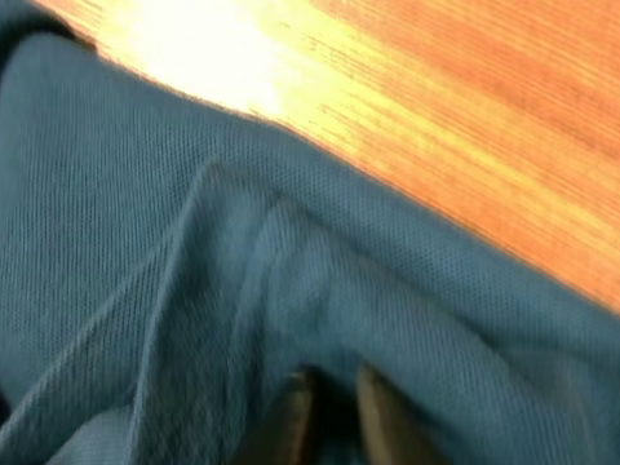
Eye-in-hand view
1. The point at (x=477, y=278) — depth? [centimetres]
I'd estimate 9.6 centimetres.
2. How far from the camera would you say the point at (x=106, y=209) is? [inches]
About 4.2 inches from the camera.
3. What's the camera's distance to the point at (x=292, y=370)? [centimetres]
It's 9.7 centimetres away.
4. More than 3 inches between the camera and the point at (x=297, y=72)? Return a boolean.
true
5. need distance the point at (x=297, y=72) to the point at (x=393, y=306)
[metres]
It's about 0.068 metres.
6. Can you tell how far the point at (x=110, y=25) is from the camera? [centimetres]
Its depth is about 12.9 centimetres.
